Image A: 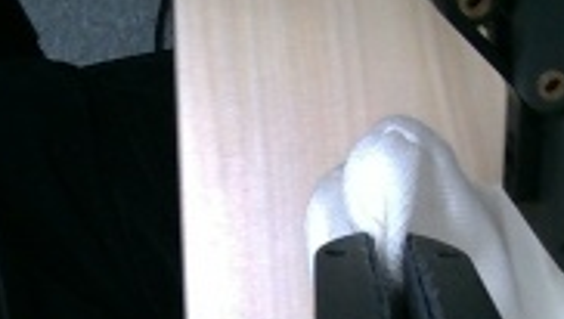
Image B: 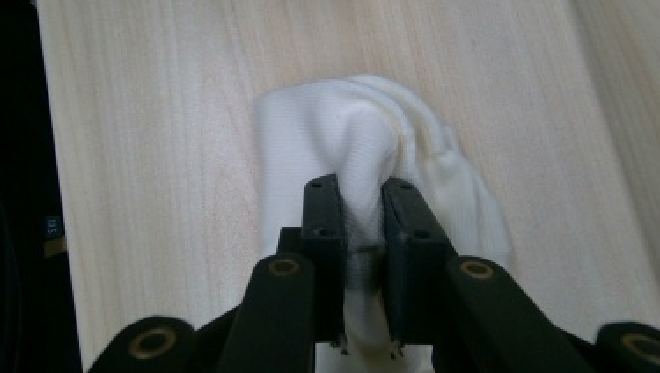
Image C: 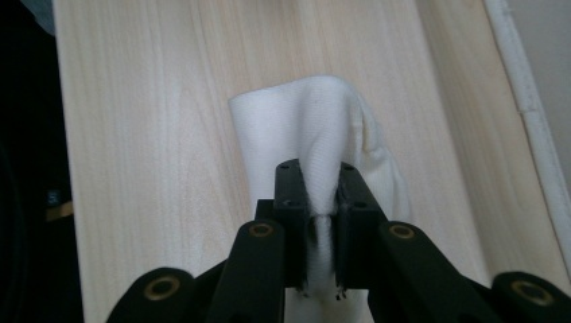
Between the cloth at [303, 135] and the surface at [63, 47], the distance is 167 millimeters.
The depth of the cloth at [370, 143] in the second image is 87 millimeters.
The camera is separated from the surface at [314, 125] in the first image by 210 millimeters.
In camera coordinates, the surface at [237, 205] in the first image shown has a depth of 205 millimeters.
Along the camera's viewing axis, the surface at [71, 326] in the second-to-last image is 239 millimeters out.
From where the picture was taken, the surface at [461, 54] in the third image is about 161 millimeters away.
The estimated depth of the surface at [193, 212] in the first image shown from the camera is 208 millimeters.
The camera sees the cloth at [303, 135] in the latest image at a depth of 88 millimeters.
